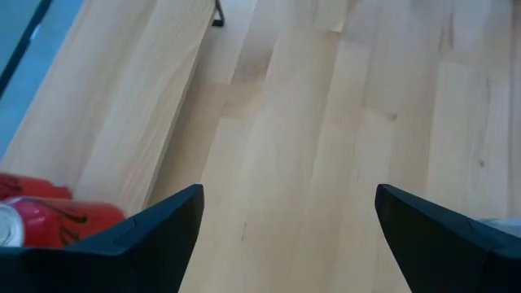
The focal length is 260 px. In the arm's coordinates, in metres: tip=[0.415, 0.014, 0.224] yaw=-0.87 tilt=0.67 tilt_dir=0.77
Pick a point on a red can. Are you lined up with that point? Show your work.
Red can: at (49, 220)
Going straight down, the gripper lands at: (282, 222)
Gap right in the picture ≈ -0.174 m
Gap up in the picture ≈ -0.005 m
Picture right, in the arm's axes = (cos(yaw), sin(yaw)) = (cos(-0.87), sin(-0.87)) = (0.645, -0.764)
Picture up, in the arm's axes = (-sin(yaw), cos(yaw)) = (0.764, 0.645)
Move = gap right × picture right + gap up × picture up = -0.174 × (0.645, -0.764) + (-0.005) × (0.764, 0.645) = (-0.116, 0.130) m
New position = tip + move = (0.415, 0.014) + (-0.116, 0.130) = (0.299, 0.144) m
Distance to move = √((-0.116)² + 0.130²) = 0.174 m
Lined up (within 0.02 m)? 0.174 ≥ 0.02, so no
